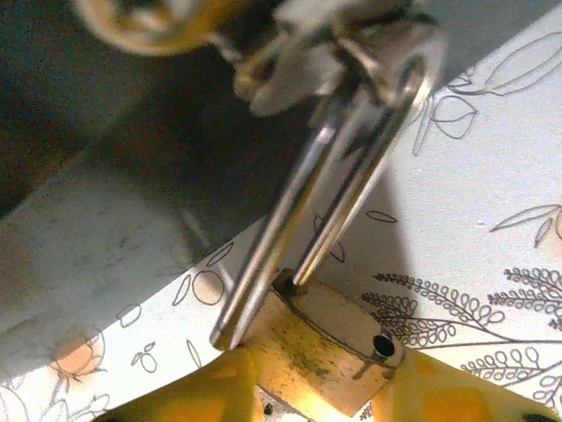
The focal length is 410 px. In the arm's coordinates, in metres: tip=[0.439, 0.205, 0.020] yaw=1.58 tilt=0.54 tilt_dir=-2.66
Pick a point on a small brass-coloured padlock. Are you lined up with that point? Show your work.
Small brass-coloured padlock: at (318, 360)
Spot straight below the gripper: (320, 373)
Offset right in the image ~ 0.002 m
Offset up in the image ~ 0.008 m
Image right, in the arm's axes = (cos(yaw), sin(yaw)) = (cos(1.58), sin(1.58)) = (-0.009, 1.000)
Image up, in the arm's axes = (-sin(yaw), cos(yaw)) = (-1.000, -0.009)
Move = offset right * image right + offset up * image up = 0.002 * (-0.009, 1.000) + 0.008 * (-1.000, -0.009) = (-0.008, 0.002) m
Goal = tip + move = (0.439, 0.205) + (-0.008, 0.002) = (0.431, 0.207) m
Distance to move = sqrt((-0.008)**2 + 0.002**2) = 0.008 m
Lined up (within 0.02 m)? 0.008 < 0.02, so yes
